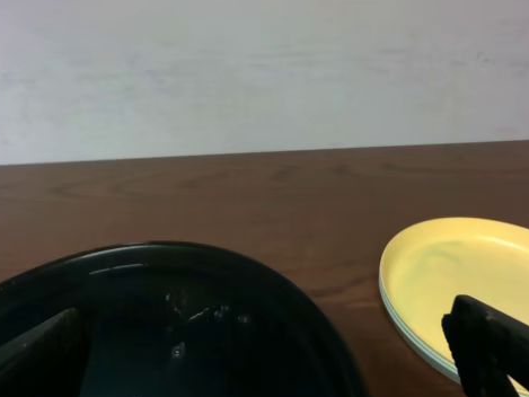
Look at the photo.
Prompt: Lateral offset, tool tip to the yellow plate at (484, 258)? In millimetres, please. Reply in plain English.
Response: 216 mm to the right to line up with the yellow plate.

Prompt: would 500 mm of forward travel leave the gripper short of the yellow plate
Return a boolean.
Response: False

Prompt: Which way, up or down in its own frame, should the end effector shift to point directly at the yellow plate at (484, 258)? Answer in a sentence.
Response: To aim directly at the yellow plate at (484, 258), the end effector must shift, in its own frame, down.

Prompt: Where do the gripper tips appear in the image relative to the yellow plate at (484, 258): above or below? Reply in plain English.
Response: In the image, the gripper tips are below the yellow plate at (484, 258).

